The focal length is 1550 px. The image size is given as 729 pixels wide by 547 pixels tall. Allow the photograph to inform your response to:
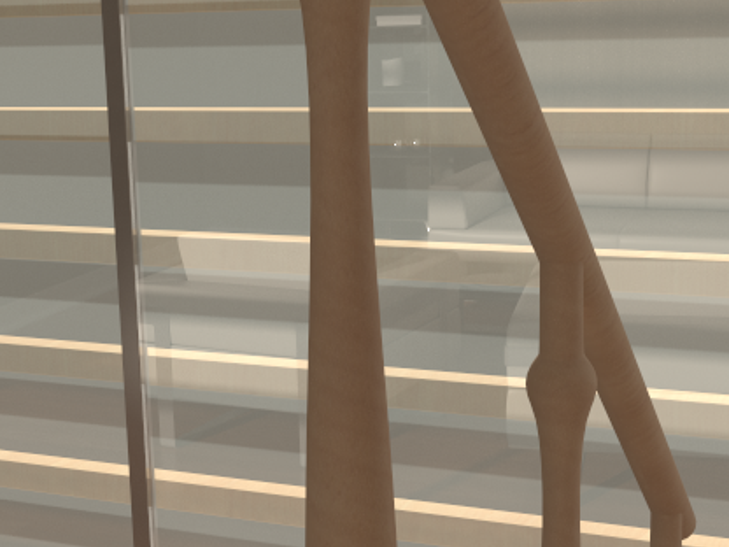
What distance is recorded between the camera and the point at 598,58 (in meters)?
3.25

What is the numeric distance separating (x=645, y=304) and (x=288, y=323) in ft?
2.70

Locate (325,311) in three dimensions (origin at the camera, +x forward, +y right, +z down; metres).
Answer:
(0.75, -0.02, 0.02)

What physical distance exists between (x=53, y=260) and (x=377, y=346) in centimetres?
320

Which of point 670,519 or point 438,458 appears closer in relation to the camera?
point 670,519

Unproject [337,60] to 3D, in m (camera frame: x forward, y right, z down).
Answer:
(0.72, -0.01, -0.10)

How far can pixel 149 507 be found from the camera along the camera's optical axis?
3872 mm

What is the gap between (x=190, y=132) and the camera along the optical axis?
3.62m

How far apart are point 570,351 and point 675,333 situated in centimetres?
221

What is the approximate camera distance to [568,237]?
3.65ft

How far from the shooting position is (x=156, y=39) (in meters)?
3.60

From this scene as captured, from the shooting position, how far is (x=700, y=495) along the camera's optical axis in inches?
132

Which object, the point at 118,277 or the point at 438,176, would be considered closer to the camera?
the point at 438,176

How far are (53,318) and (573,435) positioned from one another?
2.89 meters

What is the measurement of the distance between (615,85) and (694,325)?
20.5 inches

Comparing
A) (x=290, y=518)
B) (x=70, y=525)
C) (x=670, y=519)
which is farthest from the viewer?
(x=70, y=525)

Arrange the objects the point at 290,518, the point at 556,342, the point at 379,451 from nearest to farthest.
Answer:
1. the point at 379,451
2. the point at 556,342
3. the point at 290,518

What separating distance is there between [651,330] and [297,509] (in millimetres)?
963

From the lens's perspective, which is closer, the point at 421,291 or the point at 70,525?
the point at 421,291

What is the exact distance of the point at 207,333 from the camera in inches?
146

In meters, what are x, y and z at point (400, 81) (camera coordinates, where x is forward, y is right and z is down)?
(3.41, 0.08, -0.42)

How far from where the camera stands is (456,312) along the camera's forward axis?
3.47 metres

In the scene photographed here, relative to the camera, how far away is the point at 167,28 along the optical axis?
3.58 m
